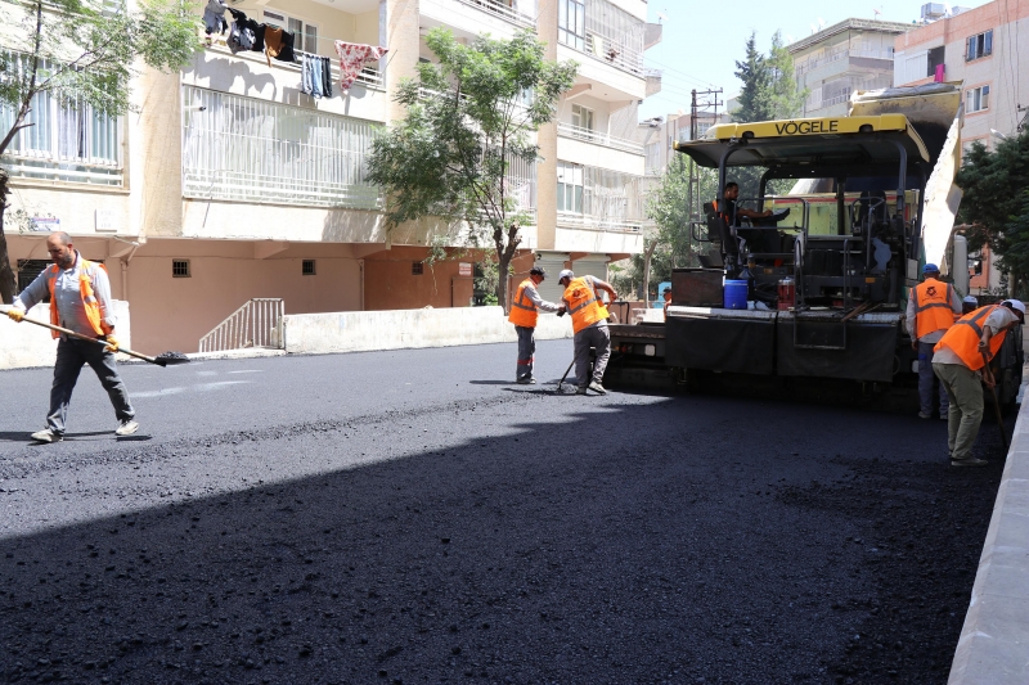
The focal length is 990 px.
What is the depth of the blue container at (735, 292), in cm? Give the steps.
Edge pixels: (735, 279), (735, 309)
Actual span ~ 30.5 cm
Span in pixels = 309 - 279 = 30 px
Distance = focal length * actual span / span in pixels = 990 * 30.5 / 30 = 1006.5 cm
